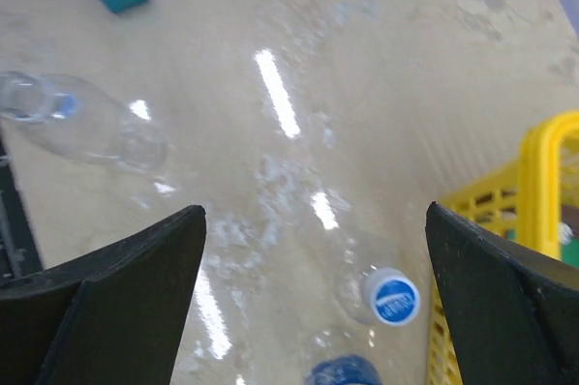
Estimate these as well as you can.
> When passing the cap located at (392, 297) over to the bottle located at (65, 115), does the object travel rightward in the photo?
no
> Dragging a cursor across the photo from the left edge to the right edge, which would it pass first, the cap located at (392, 297) or the bottle located at (65, 115)?
the bottle
> To get the basket located at (571, 157) out of the picture by the shortest sideways route, do I slide it left or right?
right
